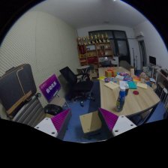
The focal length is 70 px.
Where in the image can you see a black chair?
(75, 81)

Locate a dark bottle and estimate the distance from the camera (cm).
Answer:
(122, 98), 41.5 cm

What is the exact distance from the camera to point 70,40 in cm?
224.1

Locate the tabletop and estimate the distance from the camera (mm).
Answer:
[135,101], 498 mm

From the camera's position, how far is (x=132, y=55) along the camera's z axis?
2.901 metres

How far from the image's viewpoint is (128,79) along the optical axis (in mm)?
920

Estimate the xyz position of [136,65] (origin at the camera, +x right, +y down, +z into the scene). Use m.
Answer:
(3.406, -1.169, 3.072)

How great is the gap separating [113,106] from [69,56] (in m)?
2.272

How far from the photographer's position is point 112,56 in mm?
3006

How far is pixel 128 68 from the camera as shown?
2544 millimetres

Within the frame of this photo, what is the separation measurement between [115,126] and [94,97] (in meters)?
1.806

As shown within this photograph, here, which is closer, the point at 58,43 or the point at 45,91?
the point at 45,91

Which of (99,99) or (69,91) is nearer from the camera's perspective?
(99,99)

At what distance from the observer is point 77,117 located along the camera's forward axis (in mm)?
1275

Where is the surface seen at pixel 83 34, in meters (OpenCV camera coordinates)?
(-0.044, -2.721, 2.903)

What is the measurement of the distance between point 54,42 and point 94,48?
7.290 feet

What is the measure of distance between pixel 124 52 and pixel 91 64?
2.247 meters

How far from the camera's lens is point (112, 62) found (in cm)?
307.8

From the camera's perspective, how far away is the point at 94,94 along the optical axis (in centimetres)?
198.5

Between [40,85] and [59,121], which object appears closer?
[59,121]
